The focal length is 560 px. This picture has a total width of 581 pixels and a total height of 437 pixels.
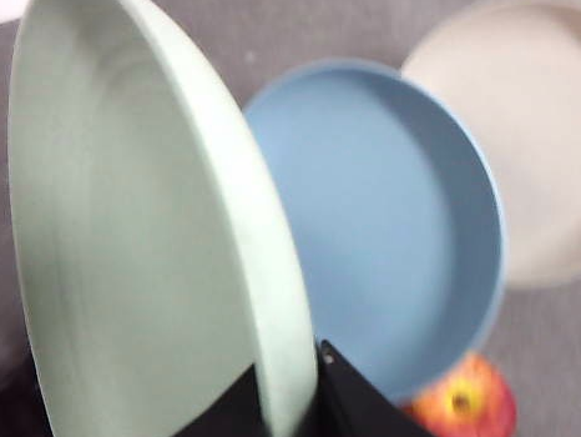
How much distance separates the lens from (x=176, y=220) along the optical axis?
17.2cm

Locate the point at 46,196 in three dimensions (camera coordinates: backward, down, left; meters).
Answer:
(-0.223, -0.008, 0.094)

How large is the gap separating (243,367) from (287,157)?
205 mm

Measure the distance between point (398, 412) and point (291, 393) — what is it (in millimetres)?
18

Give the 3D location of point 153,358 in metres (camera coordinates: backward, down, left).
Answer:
(-0.196, 0.049, 0.048)

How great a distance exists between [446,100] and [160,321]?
11.87 inches

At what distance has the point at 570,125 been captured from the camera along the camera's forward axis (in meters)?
0.392

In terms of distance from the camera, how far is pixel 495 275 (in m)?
0.269

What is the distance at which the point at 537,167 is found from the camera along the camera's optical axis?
0.401 m

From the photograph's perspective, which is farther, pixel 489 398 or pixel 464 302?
pixel 489 398

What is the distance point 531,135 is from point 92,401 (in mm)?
334

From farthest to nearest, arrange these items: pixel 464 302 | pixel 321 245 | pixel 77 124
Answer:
pixel 321 245 > pixel 464 302 > pixel 77 124

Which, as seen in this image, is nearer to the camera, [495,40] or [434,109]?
[434,109]

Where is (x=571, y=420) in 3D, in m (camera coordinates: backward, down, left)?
(-0.398, 0.144, -0.201)

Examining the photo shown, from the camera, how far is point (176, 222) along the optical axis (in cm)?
17.3

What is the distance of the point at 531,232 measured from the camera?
39.8 cm

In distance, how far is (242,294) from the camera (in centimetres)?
9.2

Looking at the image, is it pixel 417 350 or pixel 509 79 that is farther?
pixel 509 79

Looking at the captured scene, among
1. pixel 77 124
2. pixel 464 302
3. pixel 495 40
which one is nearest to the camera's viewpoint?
pixel 77 124

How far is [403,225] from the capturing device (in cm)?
30.5

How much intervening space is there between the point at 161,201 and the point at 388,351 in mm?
179

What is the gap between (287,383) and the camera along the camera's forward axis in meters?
0.095

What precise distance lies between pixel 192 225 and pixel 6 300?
27.4 centimetres
